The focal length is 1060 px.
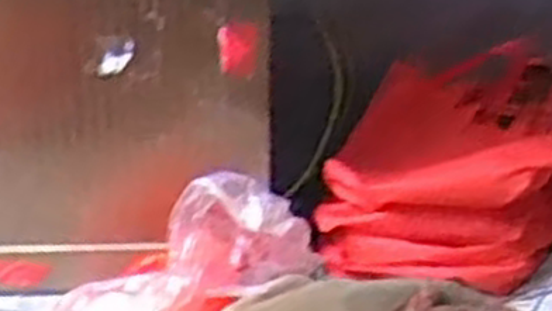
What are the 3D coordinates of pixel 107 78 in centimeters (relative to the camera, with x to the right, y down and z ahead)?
(-24.9, -11.5, 155.8)

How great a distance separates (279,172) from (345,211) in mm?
242

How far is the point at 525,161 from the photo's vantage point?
1.653 m

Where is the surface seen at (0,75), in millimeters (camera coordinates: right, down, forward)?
(-439, -129, 1661)

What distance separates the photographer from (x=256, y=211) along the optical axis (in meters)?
1.444

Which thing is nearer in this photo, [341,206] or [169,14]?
[169,14]

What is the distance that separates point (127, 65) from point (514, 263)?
26.38 inches

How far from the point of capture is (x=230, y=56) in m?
1.560

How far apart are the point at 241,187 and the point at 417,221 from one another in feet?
1.060

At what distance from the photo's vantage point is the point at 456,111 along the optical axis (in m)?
1.956

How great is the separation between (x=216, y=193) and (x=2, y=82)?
44.6 centimetres

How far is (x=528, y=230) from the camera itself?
1.653 metres

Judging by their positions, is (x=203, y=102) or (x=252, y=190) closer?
(x=252, y=190)

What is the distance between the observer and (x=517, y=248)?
1.658m

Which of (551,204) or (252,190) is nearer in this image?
(252,190)

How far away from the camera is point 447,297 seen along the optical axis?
1.038 meters

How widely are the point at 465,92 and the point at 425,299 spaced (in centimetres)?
98.5

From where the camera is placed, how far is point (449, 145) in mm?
1990

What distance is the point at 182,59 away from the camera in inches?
61.01

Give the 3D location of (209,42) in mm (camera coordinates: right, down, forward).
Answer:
(-98, -165, 1549)

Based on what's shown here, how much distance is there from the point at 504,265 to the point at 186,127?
1.797 ft
